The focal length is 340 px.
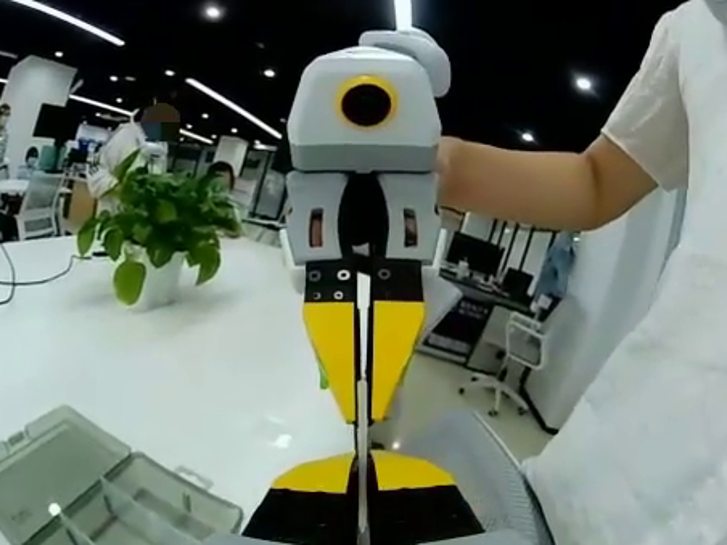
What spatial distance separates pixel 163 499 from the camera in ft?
0.71

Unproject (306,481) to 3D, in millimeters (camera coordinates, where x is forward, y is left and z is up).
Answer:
(80, 16, -58)

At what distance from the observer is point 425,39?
0.15 metres

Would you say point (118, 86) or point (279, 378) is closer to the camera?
point (279, 378)

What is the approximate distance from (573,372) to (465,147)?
2346 millimetres

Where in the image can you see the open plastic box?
(97, 513)

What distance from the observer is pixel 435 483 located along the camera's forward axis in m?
0.08

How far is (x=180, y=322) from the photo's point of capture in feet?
1.98

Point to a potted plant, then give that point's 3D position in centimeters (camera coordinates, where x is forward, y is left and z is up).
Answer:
[161, 227], at (56.6, 38.5, 9.5)

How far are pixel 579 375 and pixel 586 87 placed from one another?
2.60m

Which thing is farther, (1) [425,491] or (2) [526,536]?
(2) [526,536]

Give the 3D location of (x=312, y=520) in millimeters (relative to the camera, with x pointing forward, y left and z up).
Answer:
(62, 12, -57)

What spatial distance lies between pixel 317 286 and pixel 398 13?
9.526ft

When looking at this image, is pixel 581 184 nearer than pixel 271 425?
Yes

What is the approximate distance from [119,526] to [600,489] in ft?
1.14

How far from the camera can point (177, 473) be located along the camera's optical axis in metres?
0.22

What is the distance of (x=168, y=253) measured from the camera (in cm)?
59.4

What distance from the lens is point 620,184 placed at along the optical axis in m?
0.27

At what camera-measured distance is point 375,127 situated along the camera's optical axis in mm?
155
